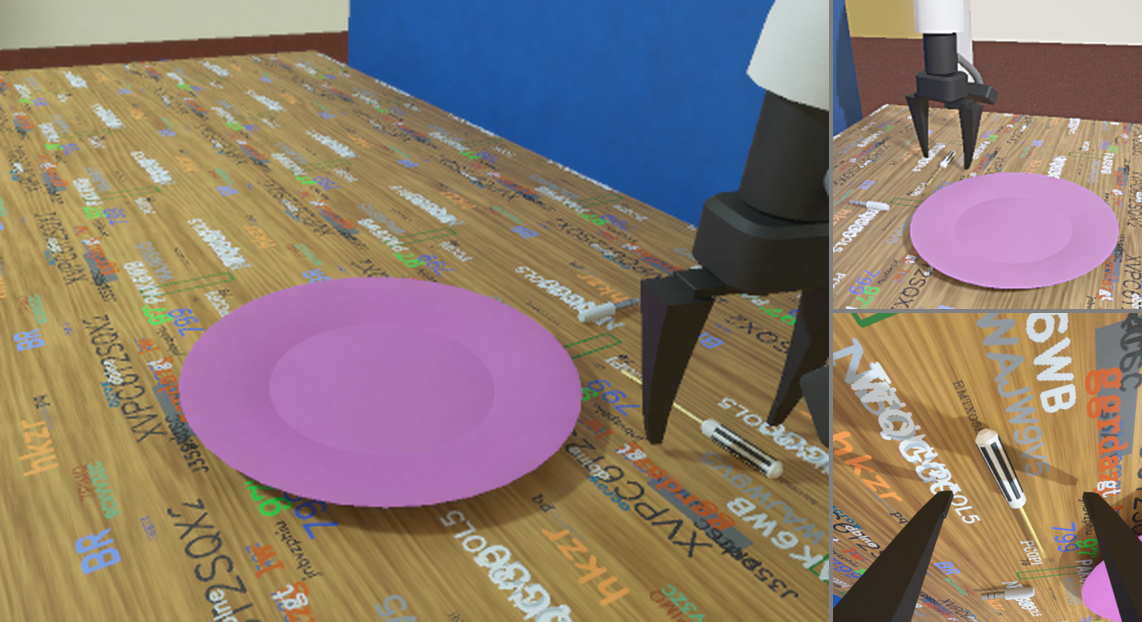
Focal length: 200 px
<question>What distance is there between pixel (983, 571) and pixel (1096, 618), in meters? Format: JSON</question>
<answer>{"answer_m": 0.208}</answer>
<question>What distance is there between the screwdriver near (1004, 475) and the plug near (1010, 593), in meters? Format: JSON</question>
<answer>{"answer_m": 0.175}</answer>
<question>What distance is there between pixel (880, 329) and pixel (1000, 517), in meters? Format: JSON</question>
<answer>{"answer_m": 0.121}</answer>
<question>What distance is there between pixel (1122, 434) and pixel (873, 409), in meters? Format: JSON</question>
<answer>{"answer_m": 0.124}</answer>
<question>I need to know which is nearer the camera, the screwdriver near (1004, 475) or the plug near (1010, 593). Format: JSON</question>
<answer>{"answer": "screwdriver"}</answer>
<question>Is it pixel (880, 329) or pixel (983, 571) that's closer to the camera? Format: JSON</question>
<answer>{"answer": "pixel (880, 329)"}</answer>
